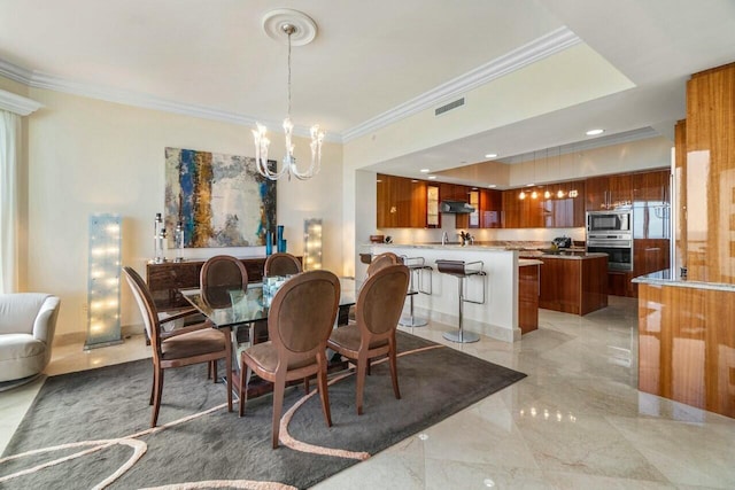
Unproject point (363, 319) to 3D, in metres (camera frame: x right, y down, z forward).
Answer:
(-0.03, 0.53, 2.27)

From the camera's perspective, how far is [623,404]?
2441 millimetres

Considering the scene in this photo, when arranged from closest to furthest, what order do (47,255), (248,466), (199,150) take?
1. (248,466)
2. (47,255)
3. (199,150)

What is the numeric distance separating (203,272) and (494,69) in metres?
3.76

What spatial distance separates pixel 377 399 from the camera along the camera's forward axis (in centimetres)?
251

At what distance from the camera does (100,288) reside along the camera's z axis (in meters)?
3.84

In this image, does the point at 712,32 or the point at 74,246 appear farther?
the point at 74,246

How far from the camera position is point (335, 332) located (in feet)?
8.80

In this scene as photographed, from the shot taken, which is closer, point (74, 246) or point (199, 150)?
point (74, 246)

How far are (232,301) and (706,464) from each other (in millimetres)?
3287

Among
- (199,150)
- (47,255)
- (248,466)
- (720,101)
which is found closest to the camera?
(248,466)

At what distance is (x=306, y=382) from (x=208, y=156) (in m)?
3.61

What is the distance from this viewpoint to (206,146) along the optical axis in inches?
184

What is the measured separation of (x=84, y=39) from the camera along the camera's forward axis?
297 centimetres

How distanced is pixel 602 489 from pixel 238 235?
4740mm

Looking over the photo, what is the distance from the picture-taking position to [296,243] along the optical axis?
5.49 meters

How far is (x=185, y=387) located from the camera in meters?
2.76

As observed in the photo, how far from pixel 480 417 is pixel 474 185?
20.6 feet

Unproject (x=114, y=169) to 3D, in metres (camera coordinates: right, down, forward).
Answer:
(-3.23, -0.97, 4.10)

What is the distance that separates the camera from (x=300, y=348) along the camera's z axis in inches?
78.2

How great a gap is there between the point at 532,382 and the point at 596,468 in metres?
1.05

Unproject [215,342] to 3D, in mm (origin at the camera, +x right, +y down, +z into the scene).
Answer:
(-1141, 732, 2410)

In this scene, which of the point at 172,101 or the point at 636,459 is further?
the point at 172,101
